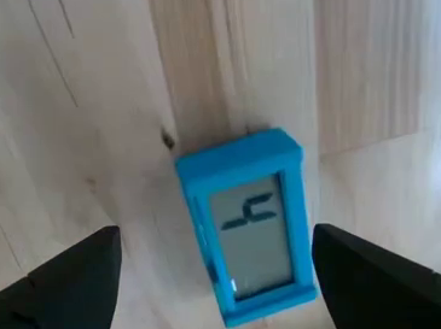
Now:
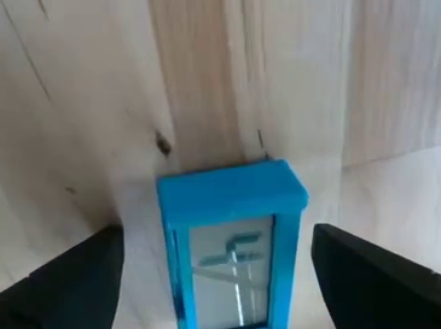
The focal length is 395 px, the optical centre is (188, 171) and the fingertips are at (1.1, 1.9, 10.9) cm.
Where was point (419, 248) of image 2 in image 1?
[397, 232]
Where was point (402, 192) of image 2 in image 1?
[374, 179]
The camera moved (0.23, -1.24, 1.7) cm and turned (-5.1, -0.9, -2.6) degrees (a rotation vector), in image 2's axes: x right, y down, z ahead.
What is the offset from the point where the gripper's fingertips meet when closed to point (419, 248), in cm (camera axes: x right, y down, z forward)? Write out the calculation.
Match in image 1: (397, 232)
Lens distortion: small
Corrected for the turn = (397, 232) rotated by (5.1, 0.9, 2.6) degrees = (401, 206)
Parallax in y = 206 - 248 = -42 px
Pixels from centre = 206 - 171 = 35 px
Depth = (focal length × move down - pixels from centre × move ahead) / parallax = (395 × (-1.24) - 35 × 1.7) / (-42) = (-489.8 - 59.5) / (-42) = -549.3 / (-42) = 13.1 cm
Right of the camera = (x - centre x) × depth / focal length = (419 - 188) × 13.1 / 395 = 7.7 cm
Down from the camera = (y - centre y) × depth / focal length = (248 - 171) × 13.1 / 395 = 2.6 cm
Offset = (right, down, depth) - fingertips = (7.7, 2.6, 13.1) - (1.1, 1.9, 10.9) = (6.6, 0.7, 2.2) cm
If I closed now, would that point be between the fingertips? no
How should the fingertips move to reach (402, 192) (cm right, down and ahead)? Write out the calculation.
Match in image 1: (374, 179)
Lens distortion: small
Corrected for the turn = (374, 179) rotated by (5.1, 0.9, 2.6) degrees = (382, 152)
Parallax in y = 152 - 192 = -40 px
Pixels from centre = 152 - 171 = -19 px
Depth = (focal length × move down - pixels from centre × move ahead) / parallax = (395 × (-1.24) - (-19) × 1.7) / (-40) = (-489.8 - (-32.3)) / (-40) = -457.5 / (-40) = 11.4 cm
Right of the camera = (x - centre x) × depth / focal length = (402 - 188) × 11.4 / 395 = 6.2 cm
Down from the camera = (y - centre y) × depth / focal length = (192 - 171) × 11.4 / 395 = 0.6 cm
Offset = (right, down, depth) - fingertips = (6.2, 0.6, 11.4) - (1.1, 1.9, 10.9) = (5.1, -1.3, 0.5) cm
If I closed now, would that point be between the fingertips? no
